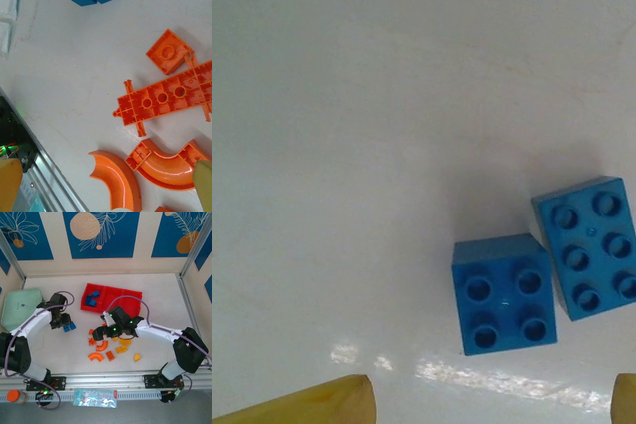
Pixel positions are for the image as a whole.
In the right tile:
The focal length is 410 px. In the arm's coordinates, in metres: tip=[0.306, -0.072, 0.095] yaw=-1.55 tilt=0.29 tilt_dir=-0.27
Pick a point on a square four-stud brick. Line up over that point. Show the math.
Square four-stud brick: at (504, 294)
Spot straight below the gripper: (482, 332)
Gap right in the picture ~ 0.007 m
Gap up in the picture ~ 0.012 m
Picture right, in the arm's axes = (cos(yaw), sin(yaw)) = (cos(-1.55), sin(-1.55)) = (0.021, -1.000)
Picture up, in the arm's axes = (-sin(yaw), cos(yaw)) = (1.000, 0.021)
Move = gap right * picture right + gap up * picture up = 0.007 * (0.021, -1.000) + 0.012 * (1.000, 0.021) = (0.012, -0.007) m
New position = tip + move = (0.306, -0.072) + (0.012, -0.007) = (0.318, -0.079) m
Distance to move = sqrt(0.012**2 + (-0.007)**2) = 0.014 m
Lined up to begin with (within 0.02 m)? 0.014 < 0.02, so yes
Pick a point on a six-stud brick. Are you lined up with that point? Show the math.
Six-stud brick: at (591, 245)
Spot straight below the gripper: (482, 332)
Gap right in the picture ~ 0.041 m
Gap up in the picture ~ 0.023 m
Picture right, in the arm's axes = (cos(yaw), sin(yaw)) = (cos(-1.55), sin(-1.55)) = (0.021, -1.000)
Picture up, in the arm's axes = (-sin(yaw), cos(yaw)) = (1.000, 0.021)
Move = gap right * picture right + gap up * picture up = 0.041 * (0.021, -1.000) + 0.023 * (1.000, 0.021) = (0.024, -0.041) m
New position = tip + move = (0.306, -0.072) + (0.024, -0.041) = (0.330, -0.113) m
Distance to move = sqrt(0.024**2 + (-0.041)**2) = 0.048 m
Lined up (within 0.02 m)? 0.048 >= 0.02, so no
